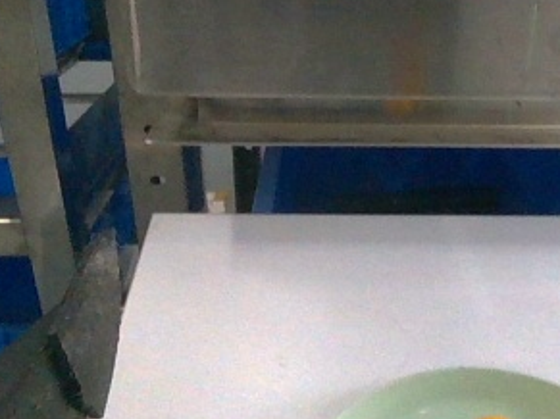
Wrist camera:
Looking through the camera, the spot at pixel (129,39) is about 58 cm away.
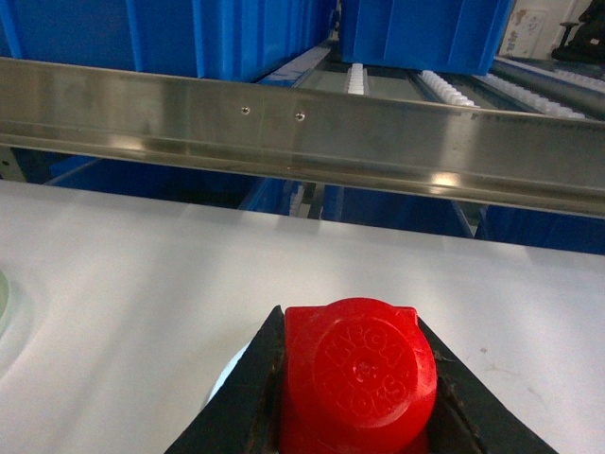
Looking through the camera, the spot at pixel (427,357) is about 7 cm away.
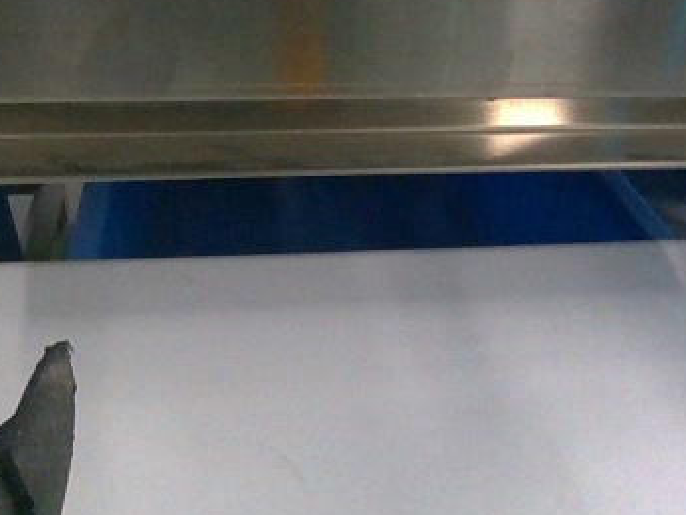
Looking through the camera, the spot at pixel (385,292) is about 36 cm away.
